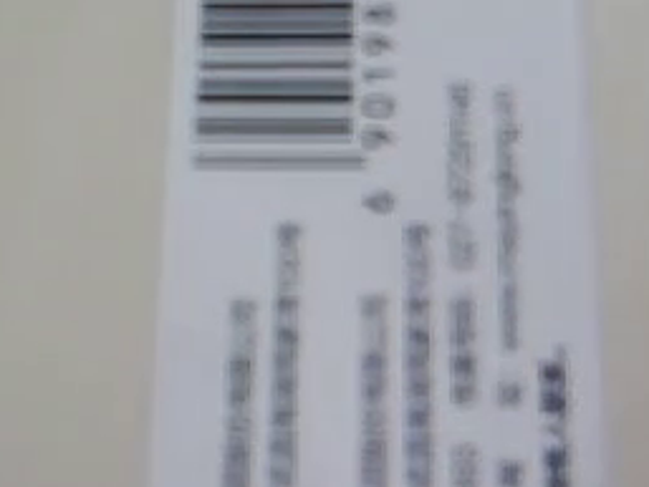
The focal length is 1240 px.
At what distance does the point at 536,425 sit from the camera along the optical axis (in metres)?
0.074

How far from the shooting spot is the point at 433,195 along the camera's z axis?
0.259ft

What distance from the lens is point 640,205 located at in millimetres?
238

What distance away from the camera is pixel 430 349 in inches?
2.97

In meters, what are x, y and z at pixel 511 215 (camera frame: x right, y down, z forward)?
(0.012, -0.002, 0.079)

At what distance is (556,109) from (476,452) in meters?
0.023

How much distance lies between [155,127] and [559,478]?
208 mm

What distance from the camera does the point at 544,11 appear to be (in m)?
0.084

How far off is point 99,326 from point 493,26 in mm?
189

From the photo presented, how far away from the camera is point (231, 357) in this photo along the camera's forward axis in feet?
0.250

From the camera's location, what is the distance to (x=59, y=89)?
0.282m

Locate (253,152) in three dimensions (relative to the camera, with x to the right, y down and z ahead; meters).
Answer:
(-0.005, -0.006, 0.081)

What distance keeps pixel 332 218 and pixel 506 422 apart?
0.017 metres

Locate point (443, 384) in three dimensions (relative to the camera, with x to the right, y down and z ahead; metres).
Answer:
(0.007, 0.009, 0.075)

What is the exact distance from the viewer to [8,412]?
10.23 inches

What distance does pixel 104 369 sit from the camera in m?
0.257
